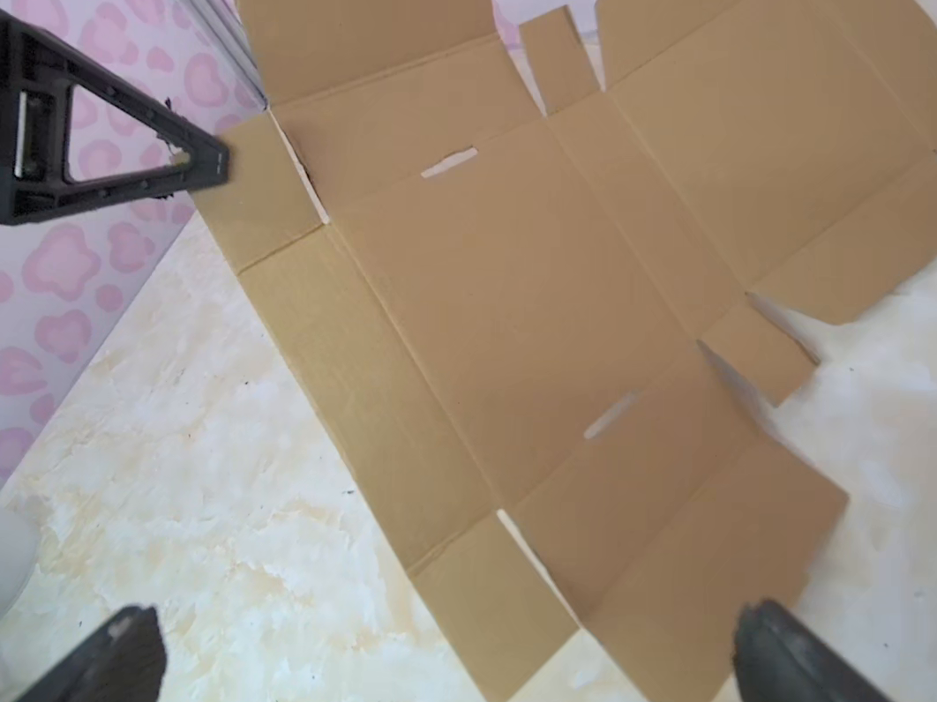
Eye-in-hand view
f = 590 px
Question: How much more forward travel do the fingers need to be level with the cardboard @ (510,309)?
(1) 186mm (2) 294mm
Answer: (1) 186mm

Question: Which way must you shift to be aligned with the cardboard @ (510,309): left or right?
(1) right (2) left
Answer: (1) right

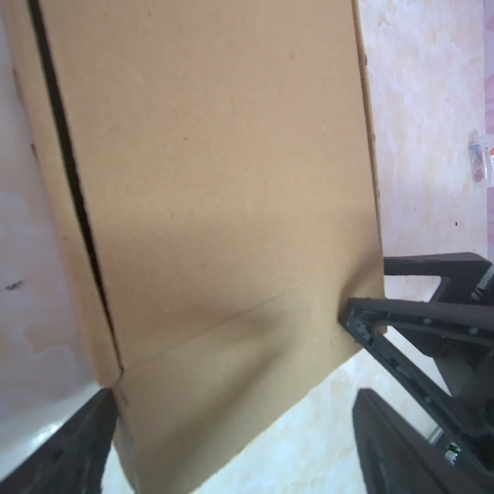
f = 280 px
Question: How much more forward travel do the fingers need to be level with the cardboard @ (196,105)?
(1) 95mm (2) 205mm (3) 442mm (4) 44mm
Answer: (4) 44mm

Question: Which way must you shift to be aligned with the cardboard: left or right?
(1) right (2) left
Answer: (2) left

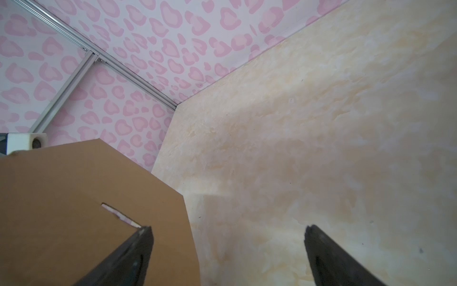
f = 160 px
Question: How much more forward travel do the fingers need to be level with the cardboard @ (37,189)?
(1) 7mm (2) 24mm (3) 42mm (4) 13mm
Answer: (3) 42mm

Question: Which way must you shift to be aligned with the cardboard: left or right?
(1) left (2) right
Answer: (1) left

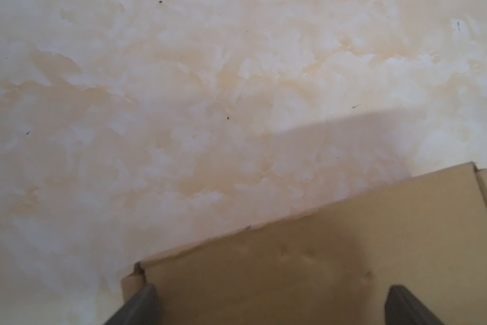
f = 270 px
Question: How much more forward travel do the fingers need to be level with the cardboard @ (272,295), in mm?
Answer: 7mm

